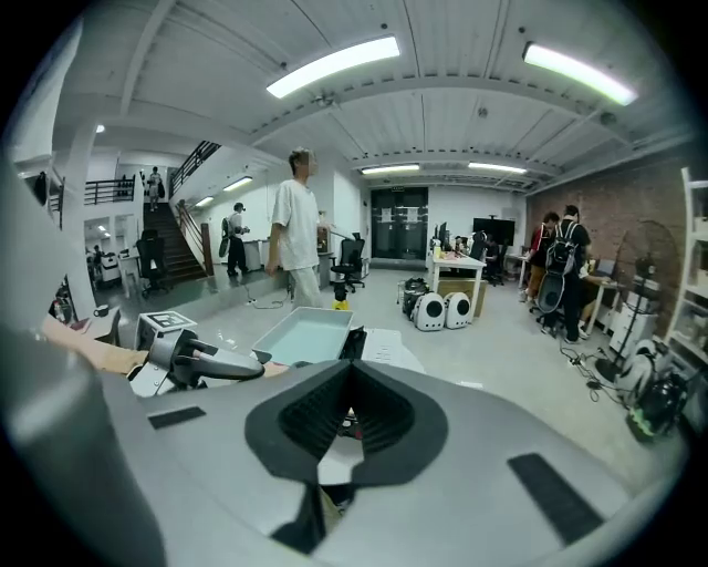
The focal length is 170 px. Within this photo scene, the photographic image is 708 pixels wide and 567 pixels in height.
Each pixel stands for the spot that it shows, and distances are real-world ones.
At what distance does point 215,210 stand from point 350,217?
15.621 feet

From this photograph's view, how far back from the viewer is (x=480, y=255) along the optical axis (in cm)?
217.5

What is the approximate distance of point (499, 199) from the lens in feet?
11.306

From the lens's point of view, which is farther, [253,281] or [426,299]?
[253,281]

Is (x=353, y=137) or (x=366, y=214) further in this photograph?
(x=366, y=214)

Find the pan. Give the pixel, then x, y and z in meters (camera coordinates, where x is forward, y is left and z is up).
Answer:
[305, 331], at (0.395, 0.124, -0.125)

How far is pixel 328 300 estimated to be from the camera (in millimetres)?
2637

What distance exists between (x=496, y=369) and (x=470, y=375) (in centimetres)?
27.3

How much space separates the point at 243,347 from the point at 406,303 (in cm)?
193.1

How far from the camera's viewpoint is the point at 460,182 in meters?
3.550

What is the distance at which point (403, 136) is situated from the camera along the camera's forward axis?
2328mm

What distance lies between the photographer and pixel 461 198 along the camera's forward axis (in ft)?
12.775

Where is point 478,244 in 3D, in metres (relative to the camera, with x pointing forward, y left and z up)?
(2.186, -1.877, 0.573)

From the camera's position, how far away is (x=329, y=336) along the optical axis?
0.383 m

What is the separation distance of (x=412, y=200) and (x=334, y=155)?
2.692 m

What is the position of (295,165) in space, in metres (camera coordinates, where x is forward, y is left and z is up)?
(1.089, 0.461, 0.892)

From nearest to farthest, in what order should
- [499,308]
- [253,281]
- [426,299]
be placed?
[426,299] < [499,308] < [253,281]

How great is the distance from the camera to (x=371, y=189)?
489.4 centimetres
